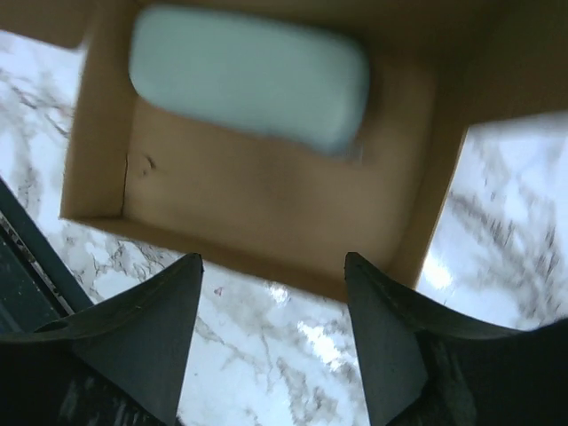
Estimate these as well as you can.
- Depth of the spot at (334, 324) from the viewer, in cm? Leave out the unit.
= 30.0
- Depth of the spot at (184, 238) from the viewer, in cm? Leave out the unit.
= 30.5
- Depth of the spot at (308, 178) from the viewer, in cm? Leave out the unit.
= 29.5
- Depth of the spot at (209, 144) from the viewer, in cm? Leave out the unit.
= 30.4
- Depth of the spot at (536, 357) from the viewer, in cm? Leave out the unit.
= 4.0
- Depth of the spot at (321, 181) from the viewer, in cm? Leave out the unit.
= 29.4
